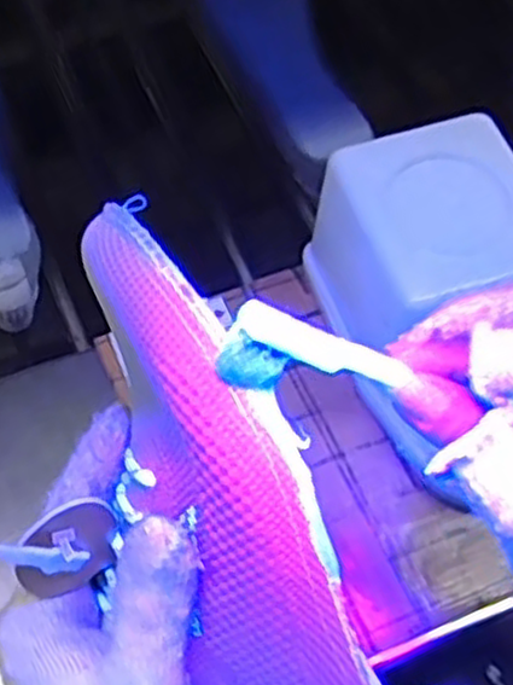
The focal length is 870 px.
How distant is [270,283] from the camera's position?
573 mm

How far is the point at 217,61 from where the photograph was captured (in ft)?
2.41

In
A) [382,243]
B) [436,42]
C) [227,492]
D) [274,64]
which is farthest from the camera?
[436,42]

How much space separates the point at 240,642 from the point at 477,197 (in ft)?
0.92

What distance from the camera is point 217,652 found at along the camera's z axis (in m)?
0.29

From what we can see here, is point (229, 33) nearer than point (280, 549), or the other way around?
point (280, 549)

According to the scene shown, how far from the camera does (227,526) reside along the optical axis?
269mm

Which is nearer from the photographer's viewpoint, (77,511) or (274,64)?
(77,511)

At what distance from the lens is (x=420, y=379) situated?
28.9 centimetres

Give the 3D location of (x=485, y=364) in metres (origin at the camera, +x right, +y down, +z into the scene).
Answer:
(0.071, 0.007, 0.281)

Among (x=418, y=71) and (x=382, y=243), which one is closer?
(x=382, y=243)

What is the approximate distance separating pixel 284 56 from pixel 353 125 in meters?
0.07

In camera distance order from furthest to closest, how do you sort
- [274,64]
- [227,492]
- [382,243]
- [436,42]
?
[436,42] > [274,64] > [382,243] > [227,492]

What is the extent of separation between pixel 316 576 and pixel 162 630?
5.2 centimetres

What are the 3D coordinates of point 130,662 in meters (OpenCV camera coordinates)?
(-0.040, 0.102, 0.269)

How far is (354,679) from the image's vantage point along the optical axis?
292 mm

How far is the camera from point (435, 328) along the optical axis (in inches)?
12.17

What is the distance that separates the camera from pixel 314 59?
68.0cm

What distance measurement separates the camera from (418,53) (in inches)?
31.78

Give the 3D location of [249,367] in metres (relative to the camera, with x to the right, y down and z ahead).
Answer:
(-0.002, 0.008, 0.251)

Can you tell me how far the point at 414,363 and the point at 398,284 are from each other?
0.15 meters

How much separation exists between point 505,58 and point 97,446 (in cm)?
65.2

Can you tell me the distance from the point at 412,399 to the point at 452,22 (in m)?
0.59
